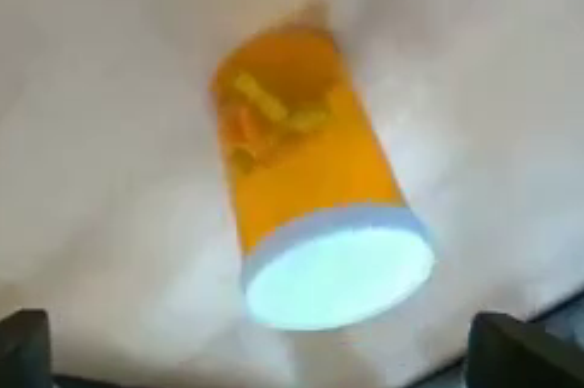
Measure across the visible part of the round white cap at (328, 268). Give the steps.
Actual size ≈ 4.3 cm
Edges: (244, 297), (427, 236)
Size in the image = √((427 - 244)² + (297 - 236)²) = 193 px
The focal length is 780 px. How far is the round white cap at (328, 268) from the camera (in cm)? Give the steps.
Distance from the camera = focal length × actual size / size in the image = 780 × 4.3 / 193 = 17.4 cm
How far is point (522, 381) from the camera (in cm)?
8.9
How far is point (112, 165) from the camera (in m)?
0.238
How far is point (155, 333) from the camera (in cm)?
33.3
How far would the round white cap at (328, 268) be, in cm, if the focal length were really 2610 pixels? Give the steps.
Distance from the camera = focal length × actual size / size in the image = 2610 × 4.3 / 193 = 58.2 cm
